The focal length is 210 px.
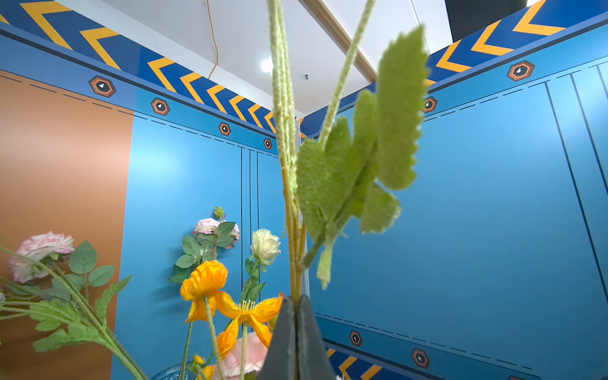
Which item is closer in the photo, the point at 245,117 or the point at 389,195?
the point at 389,195

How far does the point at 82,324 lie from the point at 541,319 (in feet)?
2.836

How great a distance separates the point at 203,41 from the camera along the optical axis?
1938 millimetres

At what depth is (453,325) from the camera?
0.556m

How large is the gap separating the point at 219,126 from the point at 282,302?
721 millimetres

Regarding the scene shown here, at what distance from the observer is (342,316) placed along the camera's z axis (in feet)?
2.505

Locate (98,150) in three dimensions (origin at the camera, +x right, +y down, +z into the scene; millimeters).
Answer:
(-440, -73, 472)

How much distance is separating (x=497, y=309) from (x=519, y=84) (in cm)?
51.3

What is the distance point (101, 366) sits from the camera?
43.4 centimetres

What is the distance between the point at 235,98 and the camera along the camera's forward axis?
78.8 centimetres

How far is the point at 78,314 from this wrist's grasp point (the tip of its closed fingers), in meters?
0.424

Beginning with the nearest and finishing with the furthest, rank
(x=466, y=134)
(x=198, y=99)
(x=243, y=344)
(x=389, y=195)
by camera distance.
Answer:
(x=389, y=195)
(x=243, y=344)
(x=466, y=134)
(x=198, y=99)

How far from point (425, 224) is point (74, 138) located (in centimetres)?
88.6

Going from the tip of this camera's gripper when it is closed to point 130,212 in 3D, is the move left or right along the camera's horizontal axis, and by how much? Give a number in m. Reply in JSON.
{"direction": "left", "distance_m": 0.392}

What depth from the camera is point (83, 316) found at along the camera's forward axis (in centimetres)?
32.8

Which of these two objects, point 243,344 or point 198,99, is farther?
point 198,99

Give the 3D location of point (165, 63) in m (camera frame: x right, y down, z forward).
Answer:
(-0.378, -0.332, 0.613)

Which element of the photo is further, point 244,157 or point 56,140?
point 244,157

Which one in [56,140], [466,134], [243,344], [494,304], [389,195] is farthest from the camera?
[466,134]

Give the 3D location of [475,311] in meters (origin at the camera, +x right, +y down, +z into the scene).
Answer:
(0.449, 0.294, 0.531)

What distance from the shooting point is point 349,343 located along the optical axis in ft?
2.422

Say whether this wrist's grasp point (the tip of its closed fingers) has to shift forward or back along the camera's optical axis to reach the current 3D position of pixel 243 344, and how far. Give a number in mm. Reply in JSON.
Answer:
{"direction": "forward", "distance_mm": 112}

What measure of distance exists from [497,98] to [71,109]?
0.997m

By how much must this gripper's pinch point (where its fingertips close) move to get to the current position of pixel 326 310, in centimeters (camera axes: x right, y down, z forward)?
(11.4, 39.3, 71.8)

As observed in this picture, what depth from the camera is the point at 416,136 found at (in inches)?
2.73

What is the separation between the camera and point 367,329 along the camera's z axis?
2.304 feet

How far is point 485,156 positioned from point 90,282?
0.899 m
